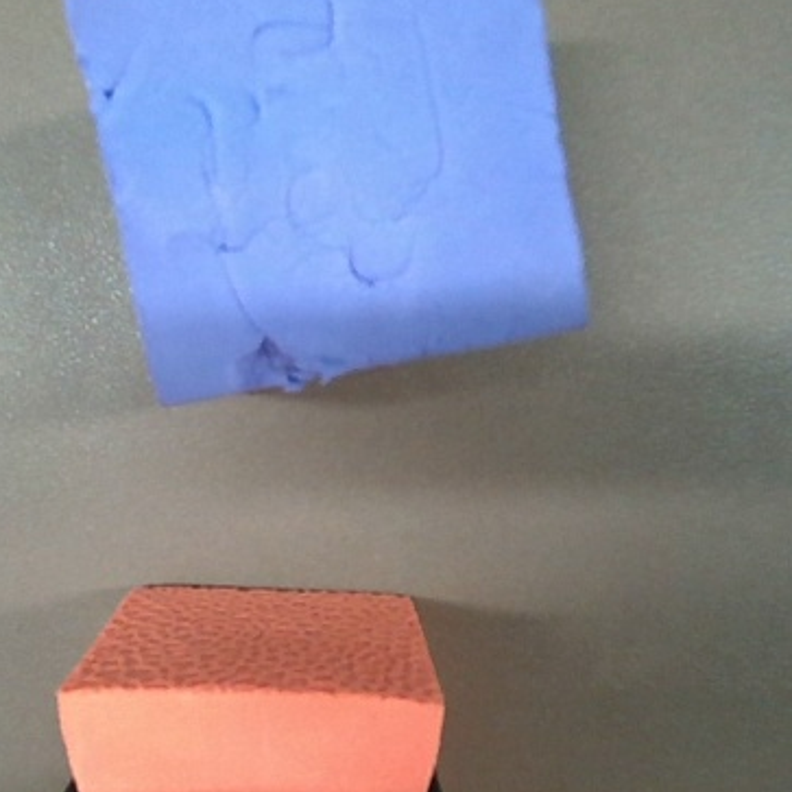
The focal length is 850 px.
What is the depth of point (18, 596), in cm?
18.7
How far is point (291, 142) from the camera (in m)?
0.111
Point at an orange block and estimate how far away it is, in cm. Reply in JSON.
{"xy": [249, 703], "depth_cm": 12.9}
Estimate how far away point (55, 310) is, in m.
0.176
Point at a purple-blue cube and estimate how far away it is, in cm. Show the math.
Location: (339, 169)
Opposite edges: (112, 194), (556, 121)
Span in the image = sqrt((556 - 112)^2 + (194 - 121)^2) = 450 px
Real span: about 5.9 cm
Depth = focal length * real span / span in the image = 850 * 5.9 / 450 = 11.1 cm
